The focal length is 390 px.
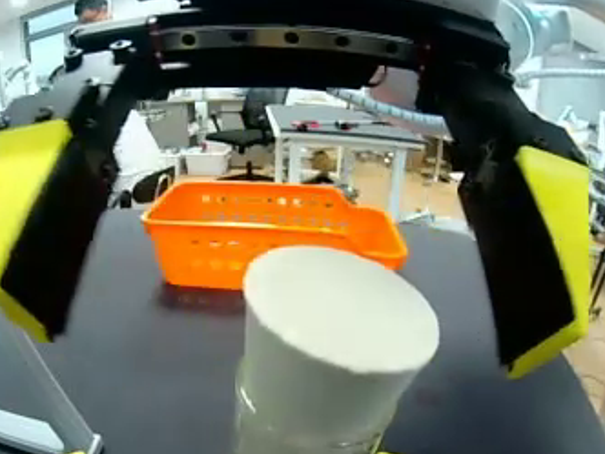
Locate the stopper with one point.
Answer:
[334, 341]

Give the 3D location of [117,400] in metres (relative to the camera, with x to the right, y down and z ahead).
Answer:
(-0.151, 0.140, 0.268)

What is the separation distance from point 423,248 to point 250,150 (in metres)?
3.364

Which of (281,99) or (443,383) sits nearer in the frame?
(443,383)

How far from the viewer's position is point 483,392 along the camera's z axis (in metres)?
0.318

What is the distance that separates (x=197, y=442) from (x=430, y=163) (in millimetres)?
4783

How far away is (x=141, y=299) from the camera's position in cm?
40.4

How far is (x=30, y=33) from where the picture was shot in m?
4.482

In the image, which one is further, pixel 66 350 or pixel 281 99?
pixel 281 99

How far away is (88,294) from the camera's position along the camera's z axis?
406mm

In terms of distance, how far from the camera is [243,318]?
0.391 m

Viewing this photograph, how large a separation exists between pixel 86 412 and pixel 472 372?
0.362 m

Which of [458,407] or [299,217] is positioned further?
[299,217]

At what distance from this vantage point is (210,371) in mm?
315

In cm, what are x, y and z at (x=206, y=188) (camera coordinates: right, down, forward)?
(-13.0, -5.5, 52.6)

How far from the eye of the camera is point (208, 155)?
11.674 ft

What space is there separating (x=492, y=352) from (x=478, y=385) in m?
0.063

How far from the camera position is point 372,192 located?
137.23 inches
